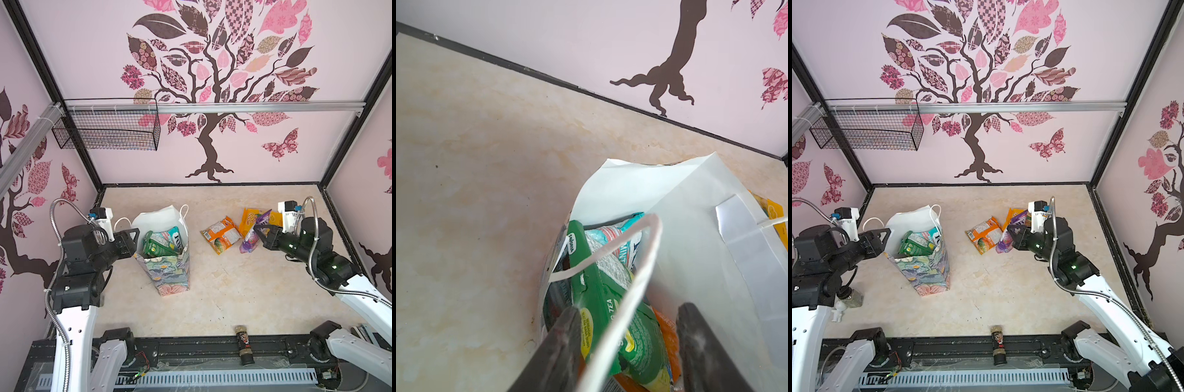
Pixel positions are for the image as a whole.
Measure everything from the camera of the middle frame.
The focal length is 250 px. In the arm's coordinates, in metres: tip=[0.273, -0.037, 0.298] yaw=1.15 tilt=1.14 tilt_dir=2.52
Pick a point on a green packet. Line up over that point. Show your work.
Green packet: pixel (603, 314)
Where the gripper would land: (533, 360)
Offset right in the image ≈ 0.028 m
Offset up in the image ≈ 0.021 m
Image right, in the arm's axes = (cos(yaw), sin(yaw)) = (cos(1.15), sin(1.15)) = (0.408, 0.913)
Image up, in the arm's axes = (-sin(yaw), cos(yaw)) = (-0.913, 0.408)
Move = offset right * image right + offset up * image up = 0.028 * (0.408, 0.913) + 0.021 * (-0.913, 0.408) = (-0.008, 0.034) m
New position = tip + move = (0.273, -0.037) + (-0.008, 0.034) = (0.265, -0.003) m
Distance to move = sqrt((-0.008)^2 + 0.034^2) = 0.035 m
Lined up to begin with (within 0.02 m)? 0.035 >= 0.02, so no
